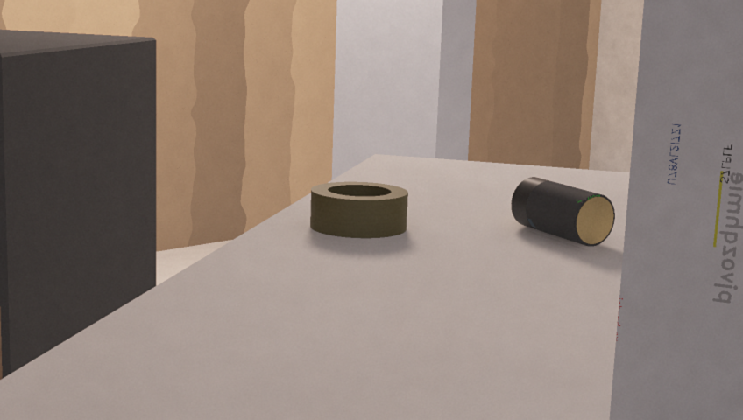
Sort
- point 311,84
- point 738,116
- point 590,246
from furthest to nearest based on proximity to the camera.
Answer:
point 311,84 → point 590,246 → point 738,116

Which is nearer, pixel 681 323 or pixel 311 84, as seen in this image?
pixel 681 323

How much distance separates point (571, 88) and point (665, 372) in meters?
4.49

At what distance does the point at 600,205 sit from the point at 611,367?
0.599 feet

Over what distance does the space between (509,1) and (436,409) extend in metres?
4.12

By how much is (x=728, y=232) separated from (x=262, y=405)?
142mm

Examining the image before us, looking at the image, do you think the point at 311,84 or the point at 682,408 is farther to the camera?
the point at 311,84

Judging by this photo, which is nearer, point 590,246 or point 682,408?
point 682,408

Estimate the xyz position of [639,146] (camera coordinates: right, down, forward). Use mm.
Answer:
(68, -16, 294)

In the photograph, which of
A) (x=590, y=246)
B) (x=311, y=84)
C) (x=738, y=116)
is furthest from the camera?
(x=311, y=84)

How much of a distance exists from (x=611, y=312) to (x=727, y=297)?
157 millimetres

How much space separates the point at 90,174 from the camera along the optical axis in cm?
157.2

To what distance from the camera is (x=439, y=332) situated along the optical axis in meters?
0.41

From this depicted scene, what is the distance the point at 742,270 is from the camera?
11.42 inches

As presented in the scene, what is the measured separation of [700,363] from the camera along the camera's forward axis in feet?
0.98

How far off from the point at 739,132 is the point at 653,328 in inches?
2.18

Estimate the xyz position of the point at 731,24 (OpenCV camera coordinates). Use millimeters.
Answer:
(88, -45, 281)

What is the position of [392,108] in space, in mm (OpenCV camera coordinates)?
(43, -205, 2315)

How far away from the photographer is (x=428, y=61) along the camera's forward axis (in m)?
2.28

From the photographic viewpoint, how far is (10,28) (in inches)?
118.54

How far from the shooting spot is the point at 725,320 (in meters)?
0.29

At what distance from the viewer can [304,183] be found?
380.0 centimetres

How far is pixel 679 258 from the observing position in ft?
0.97
